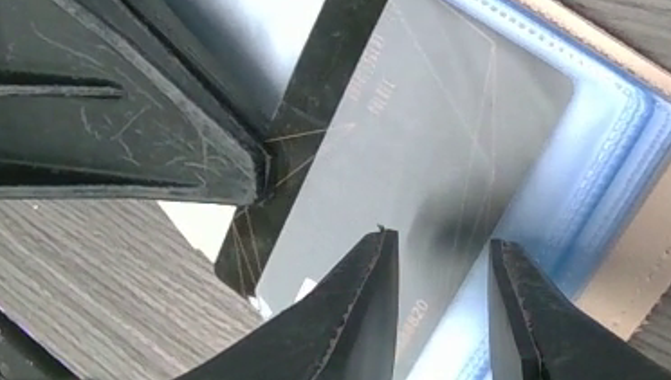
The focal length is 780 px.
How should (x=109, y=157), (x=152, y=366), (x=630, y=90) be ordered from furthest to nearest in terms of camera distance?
(x=152, y=366) → (x=109, y=157) → (x=630, y=90)

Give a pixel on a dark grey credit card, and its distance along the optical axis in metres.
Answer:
(422,121), 0.155 metres

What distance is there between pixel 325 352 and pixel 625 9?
8.8 centimetres

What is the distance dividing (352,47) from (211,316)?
99mm

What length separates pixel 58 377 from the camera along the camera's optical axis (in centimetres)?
28.5

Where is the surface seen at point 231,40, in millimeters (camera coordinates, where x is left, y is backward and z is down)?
(24, -187, -35)

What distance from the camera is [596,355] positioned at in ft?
0.28

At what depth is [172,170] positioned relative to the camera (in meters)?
0.18

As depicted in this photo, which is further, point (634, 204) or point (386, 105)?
point (386, 105)

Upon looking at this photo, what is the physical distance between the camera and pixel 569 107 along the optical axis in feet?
0.45

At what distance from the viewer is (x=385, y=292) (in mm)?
135

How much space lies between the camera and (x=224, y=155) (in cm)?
17.1

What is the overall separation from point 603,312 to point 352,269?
0.05 metres

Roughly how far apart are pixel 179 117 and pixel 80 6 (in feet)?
0.10

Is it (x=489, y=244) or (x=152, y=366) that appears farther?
(x=152, y=366)

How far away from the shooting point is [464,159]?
15.1cm

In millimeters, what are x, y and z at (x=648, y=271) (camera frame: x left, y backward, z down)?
(-57, -137, 15)

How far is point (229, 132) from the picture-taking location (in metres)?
0.17
